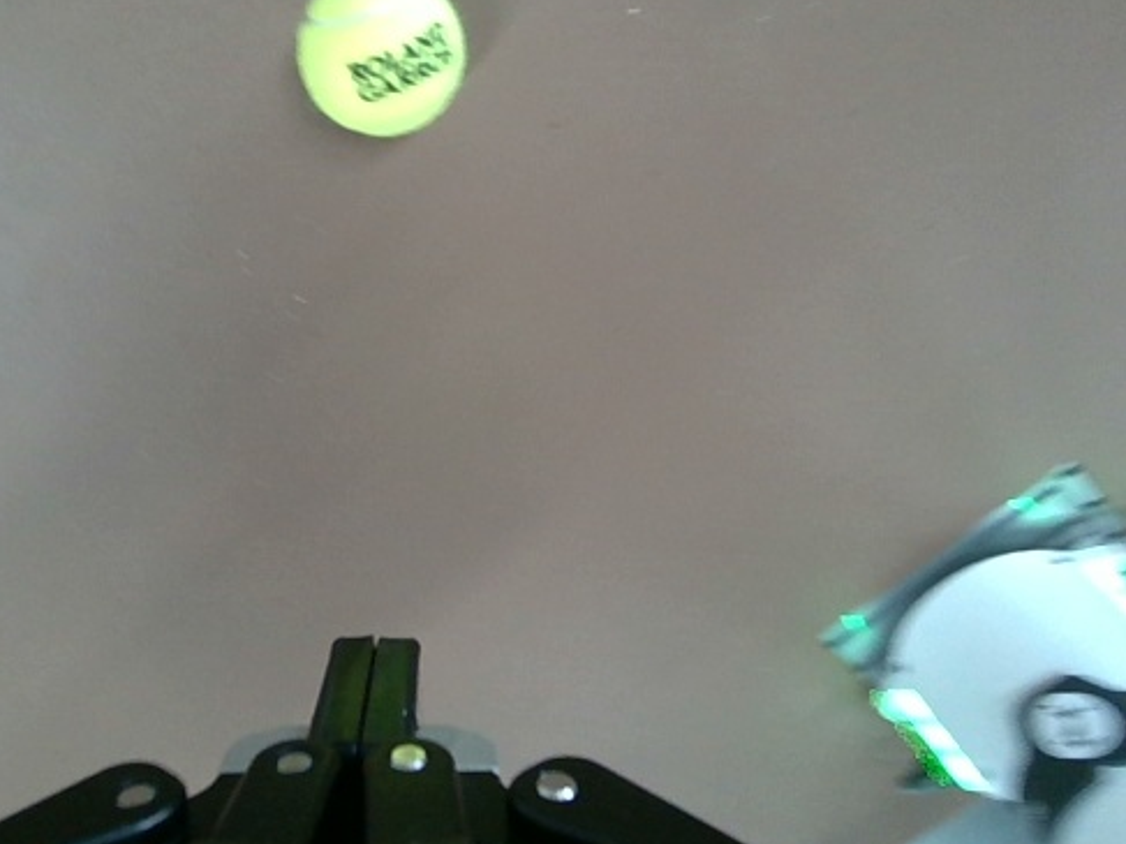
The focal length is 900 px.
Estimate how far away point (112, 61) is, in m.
0.397
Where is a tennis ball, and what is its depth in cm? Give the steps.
Pixel: (382, 40)
Edge pixels: (307, 14), (456, 89)
Apparent span = sqrt((456 - 307)**2 + (89 - 14)**2) = 167 px
Physical span ~ 6.6 cm
Distance = focal length * physical span / apparent span = 900 * 6.6 / 167 = 35.6 cm
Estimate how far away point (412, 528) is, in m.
0.530
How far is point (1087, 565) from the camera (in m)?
0.582
